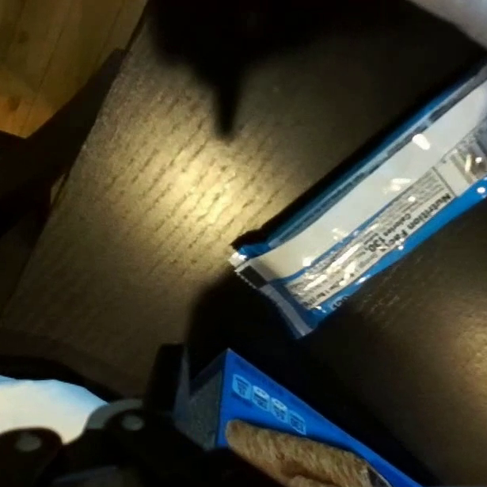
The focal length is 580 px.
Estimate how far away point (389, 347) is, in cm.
29.0
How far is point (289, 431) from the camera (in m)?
0.275
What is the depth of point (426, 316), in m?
0.280
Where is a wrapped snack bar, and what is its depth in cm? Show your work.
Position in the image: (405, 197)
Endpoints: (376, 150), (435, 231)
Apparent span = √((435 − 376)² + (231 − 150)²) = 100 px
Actual span ≈ 4.2 cm
Depth = focal length × actual span / apparent span = 580 × 4.2 / 100 = 24.4 cm
